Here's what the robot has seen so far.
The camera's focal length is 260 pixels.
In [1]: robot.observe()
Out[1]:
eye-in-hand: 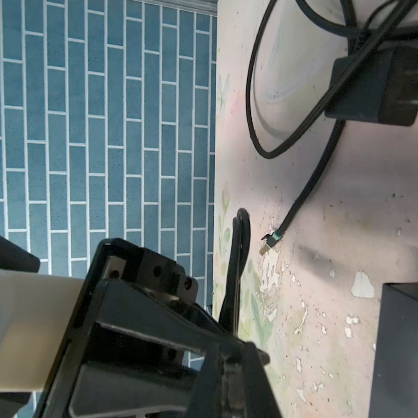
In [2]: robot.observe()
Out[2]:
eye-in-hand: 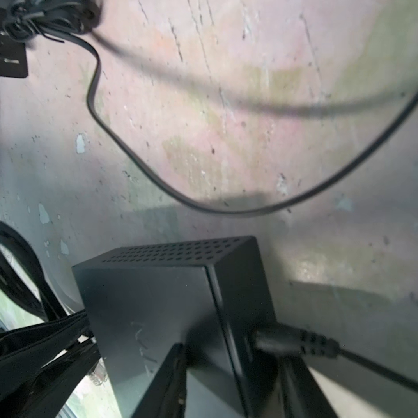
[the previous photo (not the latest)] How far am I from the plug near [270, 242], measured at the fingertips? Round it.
Approx. 21 centimetres
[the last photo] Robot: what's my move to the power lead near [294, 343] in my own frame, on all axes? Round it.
Right 2 centimetres, up 2 centimetres and back 1 centimetre
